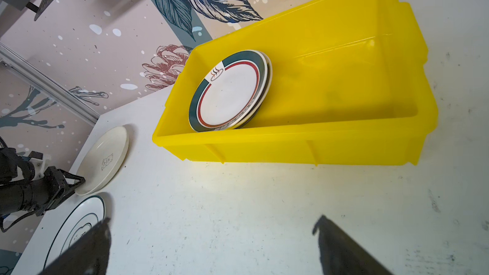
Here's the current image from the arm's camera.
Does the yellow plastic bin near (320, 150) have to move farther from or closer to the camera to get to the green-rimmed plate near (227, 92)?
farther

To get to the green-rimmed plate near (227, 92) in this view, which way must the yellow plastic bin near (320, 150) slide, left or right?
left

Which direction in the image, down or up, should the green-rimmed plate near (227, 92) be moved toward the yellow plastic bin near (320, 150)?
down

